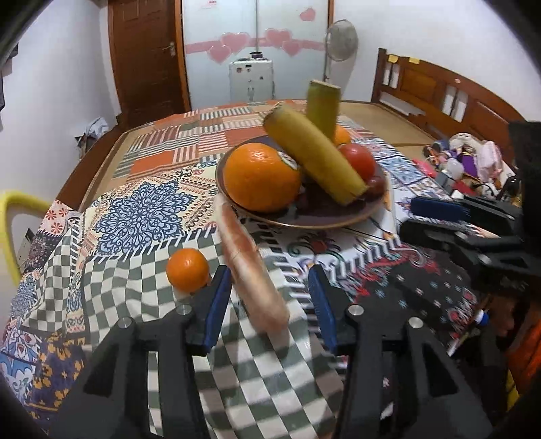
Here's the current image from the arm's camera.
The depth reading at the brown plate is 185 mm.
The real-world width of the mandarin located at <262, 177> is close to 63 mm.
